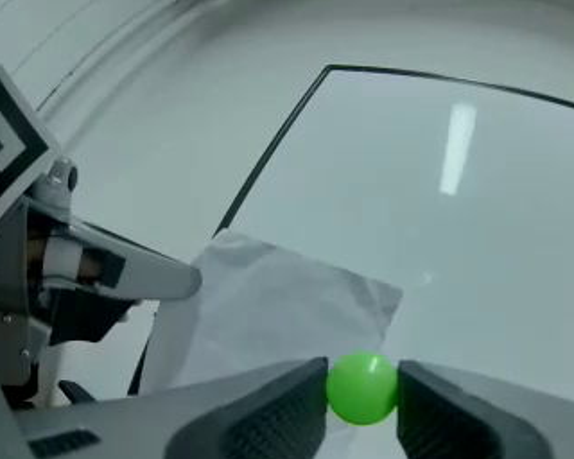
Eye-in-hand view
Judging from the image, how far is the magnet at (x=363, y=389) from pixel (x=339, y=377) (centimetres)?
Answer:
1.0 centimetres.
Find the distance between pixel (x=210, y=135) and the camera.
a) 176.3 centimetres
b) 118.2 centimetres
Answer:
b)
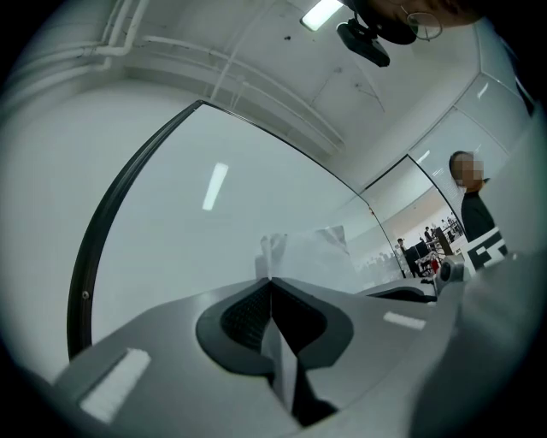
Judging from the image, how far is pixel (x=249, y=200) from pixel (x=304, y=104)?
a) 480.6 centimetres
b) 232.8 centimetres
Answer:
b)
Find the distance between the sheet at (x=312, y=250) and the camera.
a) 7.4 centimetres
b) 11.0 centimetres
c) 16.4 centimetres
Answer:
c)
